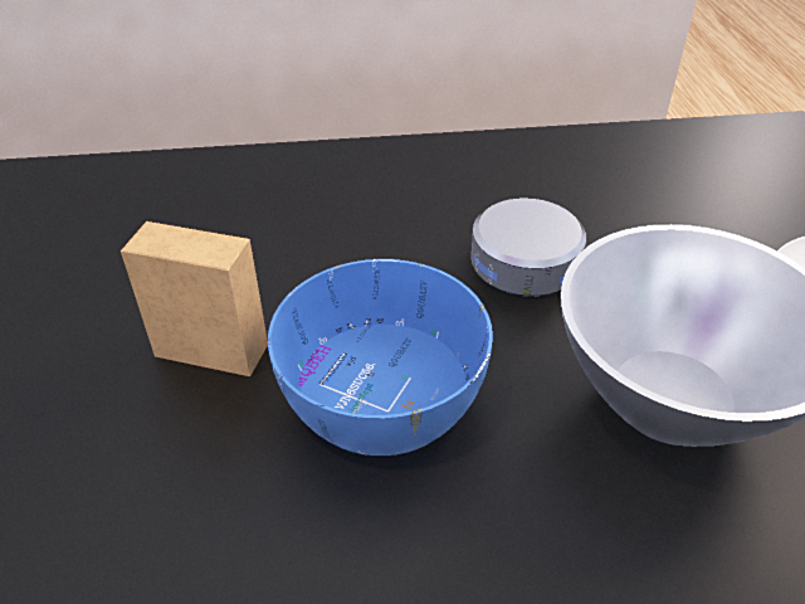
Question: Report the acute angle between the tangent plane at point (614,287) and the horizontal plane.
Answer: about 62°

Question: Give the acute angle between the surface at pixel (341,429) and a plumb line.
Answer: about 8°

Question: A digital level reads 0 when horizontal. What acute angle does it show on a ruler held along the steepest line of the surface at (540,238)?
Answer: about 0°

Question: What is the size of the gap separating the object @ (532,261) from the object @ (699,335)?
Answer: about 2.0 in

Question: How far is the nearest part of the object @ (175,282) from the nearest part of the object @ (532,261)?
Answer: about 6.6 in

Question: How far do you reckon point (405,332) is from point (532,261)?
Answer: about 4.1 in

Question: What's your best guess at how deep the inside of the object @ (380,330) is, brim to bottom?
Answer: about 1.9 in

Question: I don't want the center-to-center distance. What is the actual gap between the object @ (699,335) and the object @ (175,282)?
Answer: about 7.5 in

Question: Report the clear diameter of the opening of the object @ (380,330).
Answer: about 5.2 in

